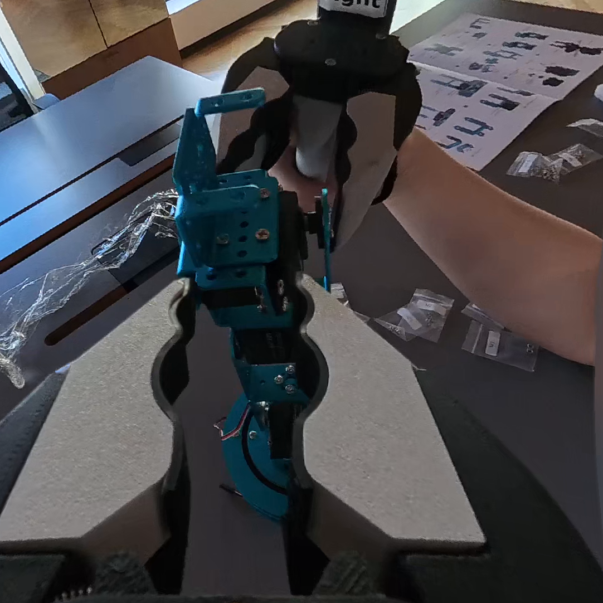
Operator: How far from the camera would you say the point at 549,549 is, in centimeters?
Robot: 6.5 centimeters
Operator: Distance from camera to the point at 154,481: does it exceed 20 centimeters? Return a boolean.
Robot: false
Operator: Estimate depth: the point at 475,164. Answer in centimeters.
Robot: 65.1 centimeters
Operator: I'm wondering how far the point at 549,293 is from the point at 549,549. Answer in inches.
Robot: 14.3 inches
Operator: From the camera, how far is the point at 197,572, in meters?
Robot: 0.348 meters
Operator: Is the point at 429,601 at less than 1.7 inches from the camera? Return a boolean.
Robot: false
